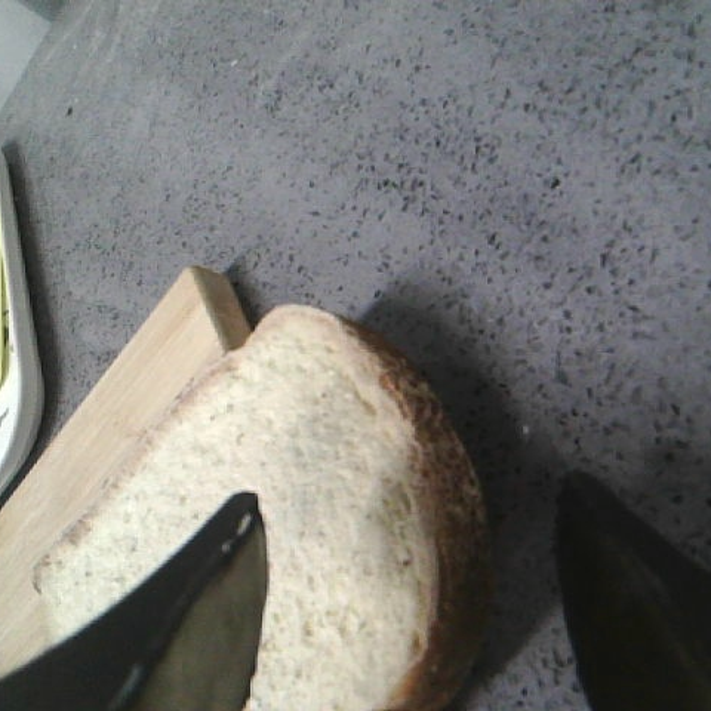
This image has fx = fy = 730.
The distance separating the bread seen at (288,504) from the fingertips is 0.05 metres.
